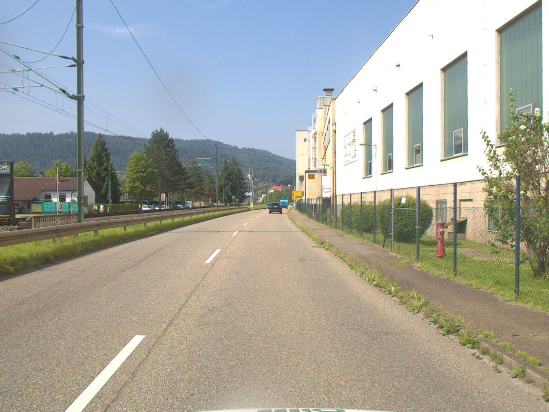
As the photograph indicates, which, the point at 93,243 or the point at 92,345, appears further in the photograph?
the point at 93,243

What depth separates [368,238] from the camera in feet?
69.4

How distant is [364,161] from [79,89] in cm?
2265

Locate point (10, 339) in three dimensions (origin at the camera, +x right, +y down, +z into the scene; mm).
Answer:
(-2910, 1398, 6095)

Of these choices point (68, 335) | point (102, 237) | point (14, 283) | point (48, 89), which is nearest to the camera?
point (68, 335)

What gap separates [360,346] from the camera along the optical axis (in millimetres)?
6124

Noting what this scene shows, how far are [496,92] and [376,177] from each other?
18.1 meters

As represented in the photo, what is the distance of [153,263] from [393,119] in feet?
74.1

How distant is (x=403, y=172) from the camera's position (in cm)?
3122

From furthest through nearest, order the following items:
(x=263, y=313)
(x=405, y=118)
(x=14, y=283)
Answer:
(x=405, y=118) → (x=14, y=283) → (x=263, y=313)

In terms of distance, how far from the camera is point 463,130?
23046 mm

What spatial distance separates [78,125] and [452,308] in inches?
884

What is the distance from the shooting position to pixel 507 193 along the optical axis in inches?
405

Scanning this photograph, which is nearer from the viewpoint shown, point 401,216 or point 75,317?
point 75,317

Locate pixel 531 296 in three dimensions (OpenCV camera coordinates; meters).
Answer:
(3.96, 1.33, 8.56)

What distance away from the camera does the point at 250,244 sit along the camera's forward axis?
20.6 m

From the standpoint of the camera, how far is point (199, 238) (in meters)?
23.5

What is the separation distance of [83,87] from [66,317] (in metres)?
21.3

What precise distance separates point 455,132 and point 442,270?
13122 millimetres

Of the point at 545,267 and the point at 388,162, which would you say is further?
the point at 388,162

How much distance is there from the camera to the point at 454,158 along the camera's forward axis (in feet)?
77.7

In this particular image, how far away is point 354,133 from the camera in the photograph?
147ft

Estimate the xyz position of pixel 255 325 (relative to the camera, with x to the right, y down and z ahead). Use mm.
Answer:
(-245, 1448, 7043)
